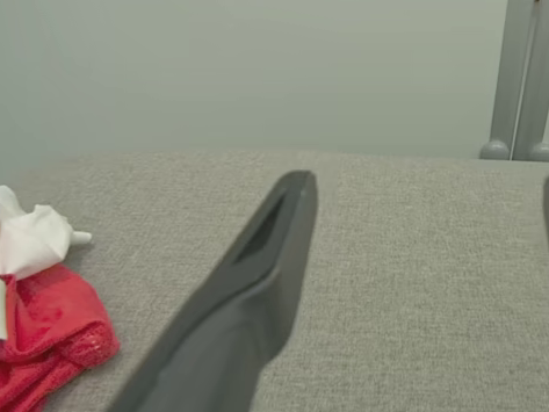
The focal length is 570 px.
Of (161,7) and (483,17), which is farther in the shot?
(161,7)

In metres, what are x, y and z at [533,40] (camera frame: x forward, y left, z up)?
(0.636, -0.311, 0.203)

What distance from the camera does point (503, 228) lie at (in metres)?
0.336

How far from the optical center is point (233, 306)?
8.0 cm

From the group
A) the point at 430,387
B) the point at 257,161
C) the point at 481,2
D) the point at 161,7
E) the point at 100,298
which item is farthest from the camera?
the point at 161,7

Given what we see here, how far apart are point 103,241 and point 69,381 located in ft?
0.347

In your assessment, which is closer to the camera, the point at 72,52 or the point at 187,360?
the point at 187,360

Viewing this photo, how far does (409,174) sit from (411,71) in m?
0.322

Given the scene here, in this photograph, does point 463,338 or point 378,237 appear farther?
point 378,237

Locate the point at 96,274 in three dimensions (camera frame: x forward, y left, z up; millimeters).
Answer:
(338, 92, -36)

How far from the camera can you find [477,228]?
338 mm

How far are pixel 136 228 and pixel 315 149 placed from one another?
0.432 metres

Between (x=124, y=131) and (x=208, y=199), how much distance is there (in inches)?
18.09

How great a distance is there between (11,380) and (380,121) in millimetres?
567

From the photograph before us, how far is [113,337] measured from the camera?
0.278 m

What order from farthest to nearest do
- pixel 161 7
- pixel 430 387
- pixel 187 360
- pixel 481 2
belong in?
pixel 161 7 → pixel 481 2 → pixel 430 387 → pixel 187 360

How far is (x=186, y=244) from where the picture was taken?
35.2 centimetres

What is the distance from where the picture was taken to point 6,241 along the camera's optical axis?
305 mm

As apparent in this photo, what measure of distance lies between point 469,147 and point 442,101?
0.255 ft

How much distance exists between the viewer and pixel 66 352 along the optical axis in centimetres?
26.7

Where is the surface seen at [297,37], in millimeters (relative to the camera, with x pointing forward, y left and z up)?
(699, -27, 207)

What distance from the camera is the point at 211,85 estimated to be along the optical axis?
2.484ft

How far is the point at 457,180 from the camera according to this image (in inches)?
15.80
